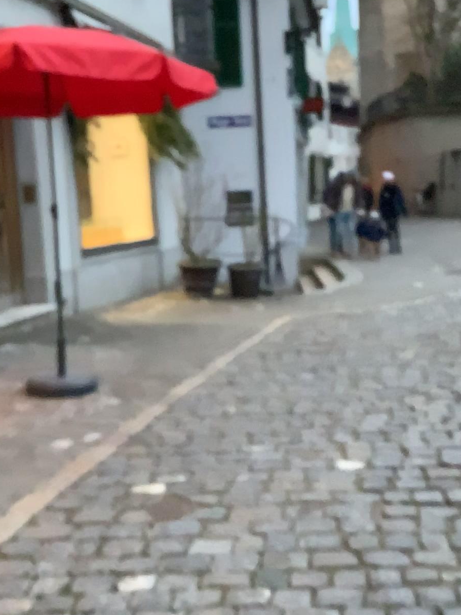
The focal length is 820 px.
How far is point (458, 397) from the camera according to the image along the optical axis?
4582mm

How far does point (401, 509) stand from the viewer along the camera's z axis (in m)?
3.13

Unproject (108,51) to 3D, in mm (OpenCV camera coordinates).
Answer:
(-648, -1361, 4401)

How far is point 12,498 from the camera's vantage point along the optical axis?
11.5ft

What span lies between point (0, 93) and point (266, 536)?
2622mm

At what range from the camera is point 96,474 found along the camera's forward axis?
373 cm

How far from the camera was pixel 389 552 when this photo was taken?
2784 mm

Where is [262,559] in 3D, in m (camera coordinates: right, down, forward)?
(0.11, 0.85, 2.81)

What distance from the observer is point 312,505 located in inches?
127

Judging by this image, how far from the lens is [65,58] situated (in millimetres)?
4217

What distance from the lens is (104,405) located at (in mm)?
4786

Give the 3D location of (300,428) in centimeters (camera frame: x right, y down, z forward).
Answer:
(36, 62, 420)

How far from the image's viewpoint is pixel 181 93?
4553mm
